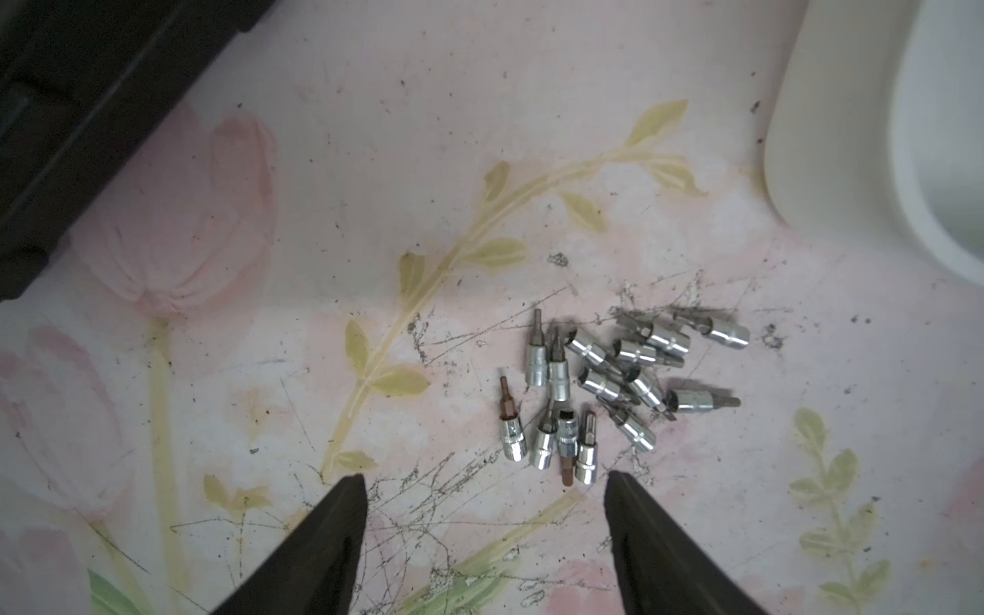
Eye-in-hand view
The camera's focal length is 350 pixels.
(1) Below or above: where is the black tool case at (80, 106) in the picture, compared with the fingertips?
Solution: above
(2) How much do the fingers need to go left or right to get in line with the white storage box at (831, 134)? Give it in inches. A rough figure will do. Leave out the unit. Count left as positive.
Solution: -4
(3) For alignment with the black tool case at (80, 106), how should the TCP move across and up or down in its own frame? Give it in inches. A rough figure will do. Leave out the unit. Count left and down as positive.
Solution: [6, -4]
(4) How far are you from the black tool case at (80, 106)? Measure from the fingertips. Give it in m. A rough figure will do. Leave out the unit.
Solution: 0.18
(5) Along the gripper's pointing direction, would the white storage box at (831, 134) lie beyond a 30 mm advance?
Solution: yes
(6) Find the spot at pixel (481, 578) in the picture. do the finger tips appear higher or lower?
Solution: higher
